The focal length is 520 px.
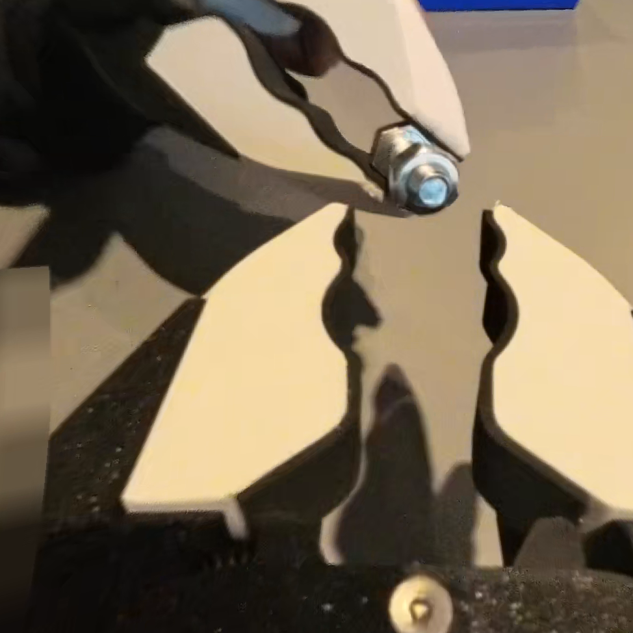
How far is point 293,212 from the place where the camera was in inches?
12.03

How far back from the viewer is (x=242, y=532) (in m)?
0.070

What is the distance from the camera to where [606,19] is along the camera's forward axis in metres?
0.453

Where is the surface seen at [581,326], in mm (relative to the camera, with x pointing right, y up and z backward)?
(44, -2, -80)

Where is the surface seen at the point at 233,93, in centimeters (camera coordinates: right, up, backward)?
(-2.4, 6.7, -15.6)

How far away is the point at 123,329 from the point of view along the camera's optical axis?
0.864ft

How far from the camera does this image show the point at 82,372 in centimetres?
25.2

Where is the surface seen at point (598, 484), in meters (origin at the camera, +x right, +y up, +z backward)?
(0.034, -0.020, -0.061)

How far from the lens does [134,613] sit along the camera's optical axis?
0.057 m

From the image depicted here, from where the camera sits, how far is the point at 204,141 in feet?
0.540

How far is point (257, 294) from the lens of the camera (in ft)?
0.318

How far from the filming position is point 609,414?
0.068m
